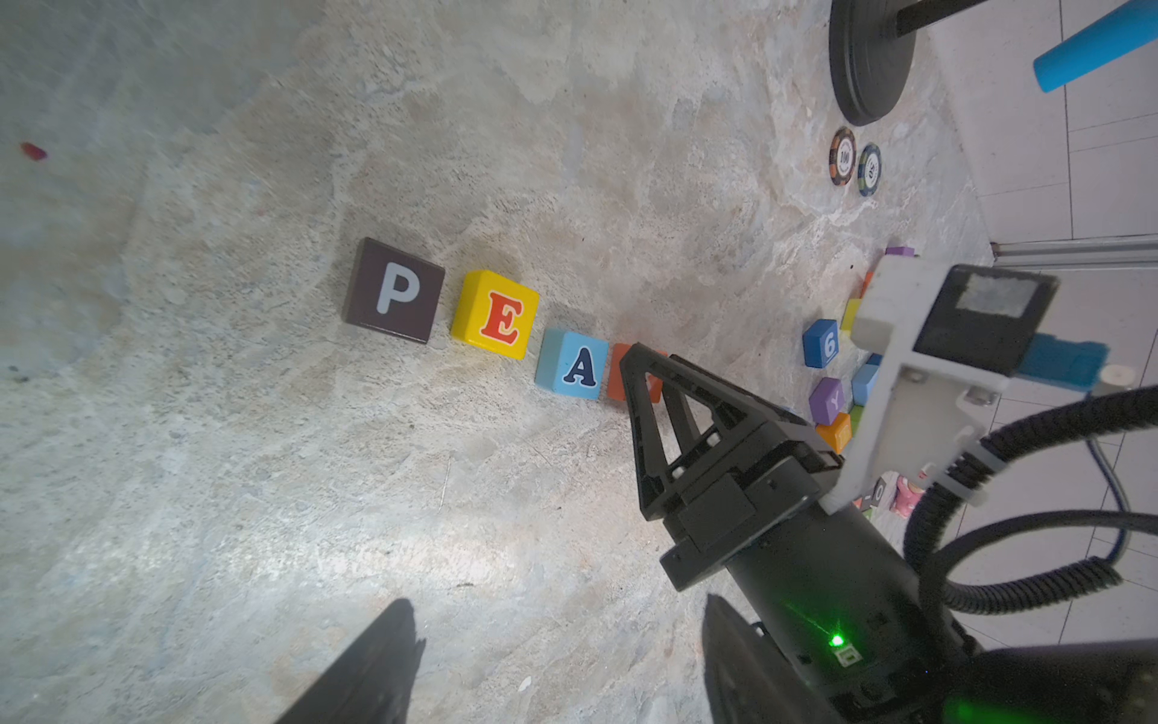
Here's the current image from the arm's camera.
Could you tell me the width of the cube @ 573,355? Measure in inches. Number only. 1.3
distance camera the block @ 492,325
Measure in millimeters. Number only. 167
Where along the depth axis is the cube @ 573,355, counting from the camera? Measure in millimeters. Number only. 195
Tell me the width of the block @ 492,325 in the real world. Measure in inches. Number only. 1.2
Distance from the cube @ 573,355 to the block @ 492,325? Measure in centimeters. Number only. 4.5
